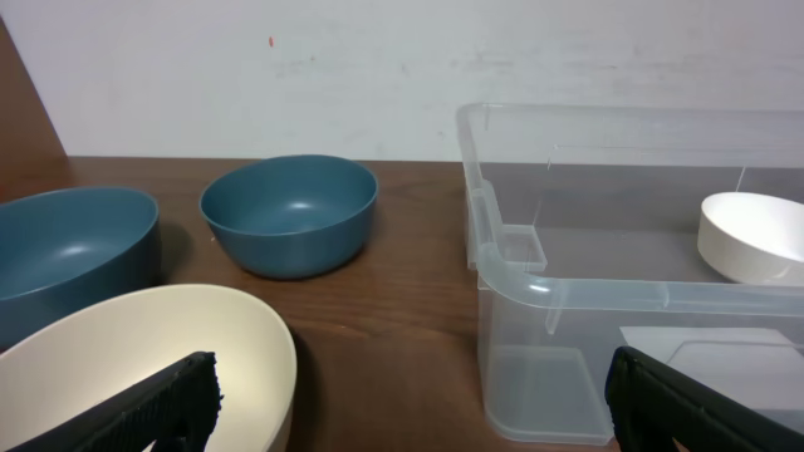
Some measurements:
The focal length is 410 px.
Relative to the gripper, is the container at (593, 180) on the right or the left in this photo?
right

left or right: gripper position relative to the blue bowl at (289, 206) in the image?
right

